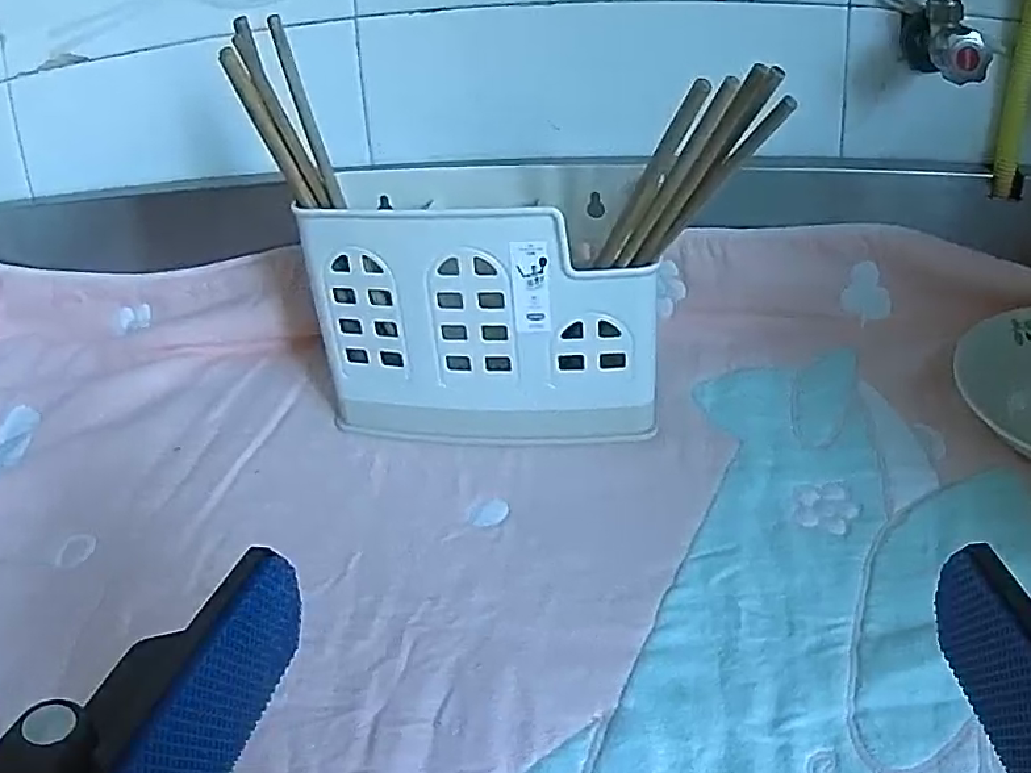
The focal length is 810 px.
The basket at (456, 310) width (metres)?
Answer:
around 0.188m
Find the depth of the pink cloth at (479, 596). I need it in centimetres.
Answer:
around 35.3cm
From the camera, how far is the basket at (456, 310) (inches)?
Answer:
around 16.4in
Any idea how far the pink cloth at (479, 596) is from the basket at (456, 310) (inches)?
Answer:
around 5.8in
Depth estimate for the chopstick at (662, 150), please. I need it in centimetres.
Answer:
around 35.0cm
